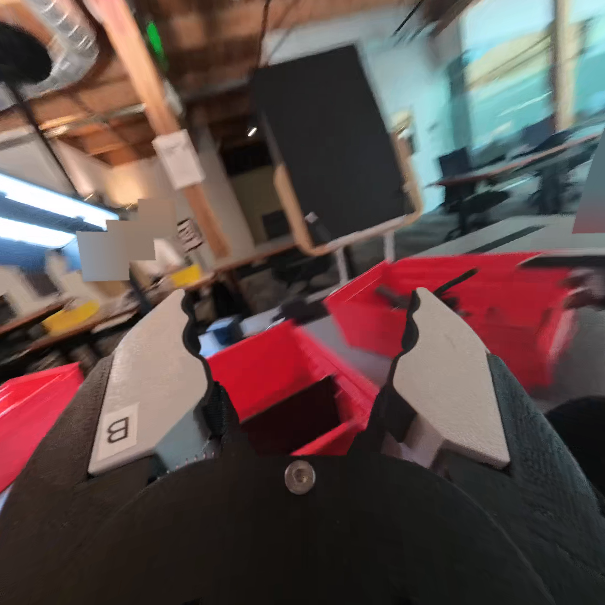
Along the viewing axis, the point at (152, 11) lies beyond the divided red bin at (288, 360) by 248.7 cm.
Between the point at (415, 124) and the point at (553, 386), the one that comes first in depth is the point at (553, 386).
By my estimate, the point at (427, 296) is 11.1 cm from the camera.
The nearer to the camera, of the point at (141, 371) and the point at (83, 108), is the point at (141, 371).
